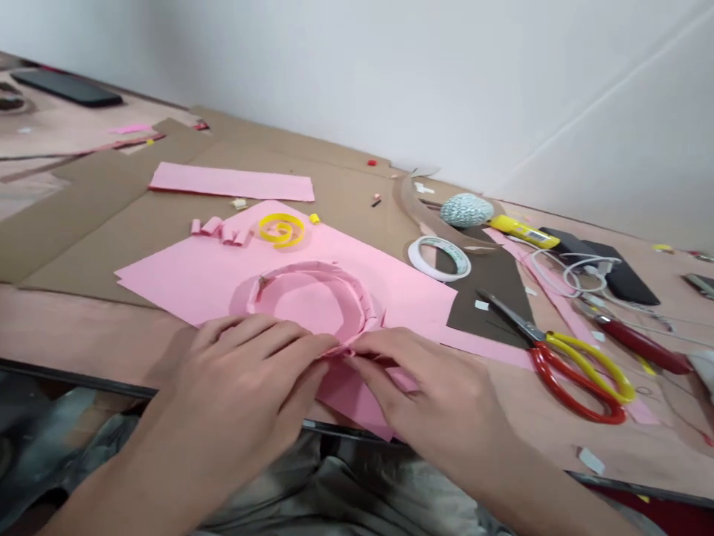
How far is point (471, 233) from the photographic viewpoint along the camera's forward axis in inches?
18.17

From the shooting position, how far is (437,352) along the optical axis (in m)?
0.161

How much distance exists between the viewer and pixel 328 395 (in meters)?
0.192

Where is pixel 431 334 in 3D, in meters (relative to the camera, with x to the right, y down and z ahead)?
(0.077, 0.094, 0.263)

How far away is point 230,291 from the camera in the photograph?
217mm

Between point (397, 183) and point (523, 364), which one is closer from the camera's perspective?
point (523, 364)

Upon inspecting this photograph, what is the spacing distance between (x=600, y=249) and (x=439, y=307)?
0.471m

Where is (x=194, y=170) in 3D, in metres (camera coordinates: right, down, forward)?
(-0.227, -0.180, 0.301)

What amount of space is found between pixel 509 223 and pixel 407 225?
0.733 feet

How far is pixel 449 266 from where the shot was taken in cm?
36.2

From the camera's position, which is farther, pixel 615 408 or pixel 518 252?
pixel 518 252

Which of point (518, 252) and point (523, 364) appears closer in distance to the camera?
point (523, 364)

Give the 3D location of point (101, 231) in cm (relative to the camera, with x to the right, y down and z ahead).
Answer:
(-26.3, -5.0, 21.1)

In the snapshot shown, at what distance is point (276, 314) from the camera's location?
220mm

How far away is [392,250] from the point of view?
33.1 cm

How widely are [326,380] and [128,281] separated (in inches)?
8.37

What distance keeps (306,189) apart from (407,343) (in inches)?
12.16

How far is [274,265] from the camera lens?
249 millimetres

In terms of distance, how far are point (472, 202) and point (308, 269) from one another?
313mm

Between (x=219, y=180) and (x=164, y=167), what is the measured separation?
79 mm

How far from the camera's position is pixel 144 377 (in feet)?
0.518
